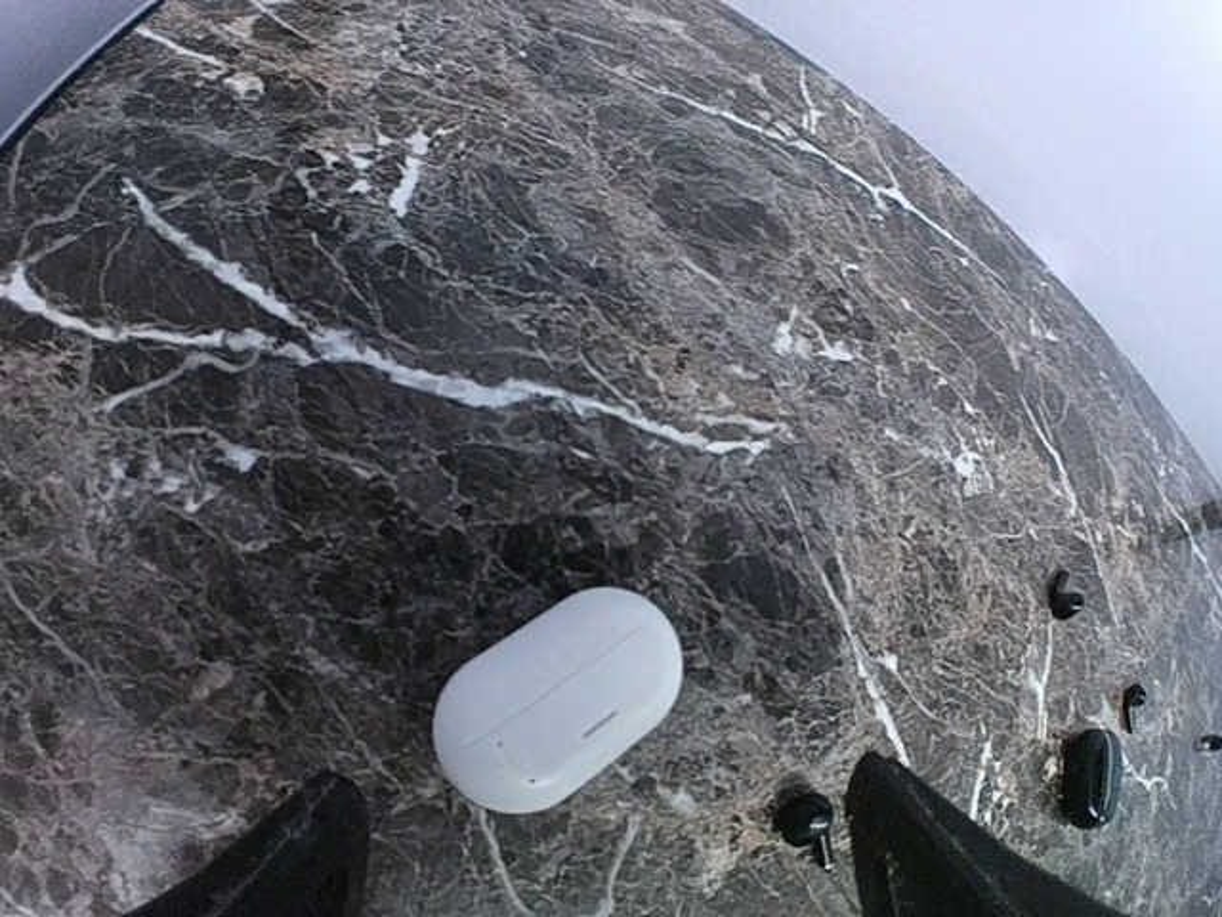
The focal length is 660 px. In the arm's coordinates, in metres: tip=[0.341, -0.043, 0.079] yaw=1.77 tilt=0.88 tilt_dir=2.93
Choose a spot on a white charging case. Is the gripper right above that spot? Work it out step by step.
White charging case: pixel (554, 702)
Going straight down, the gripper lands at: (517, 777)
Error right in the image ≈ 0.008 m
Error up in the image ≈ 0.017 m
Image right, in the arm's axes = (cos(yaw), sin(yaw)) = (cos(1.77), sin(1.77)) = (-0.198, 0.980)
Image up, in the arm's axes = (-sin(yaw), cos(yaw)) = (-0.980, -0.198)
Move = error right * image right + error up * image up = 0.008 * (-0.198, 0.980) + 0.017 * (-0.980, -0.198) = (-0.018, 0.004) m
Target = tip + move = (0.341, -0.043) + (-0.018, 0.004) = (0.323, -0.039) m
Distance to move = sqrt((-0.018)^2 + 0.004^2) = 0.018 m
Lined up (within 0.02 m)? 0.018 < 0.02, so yes
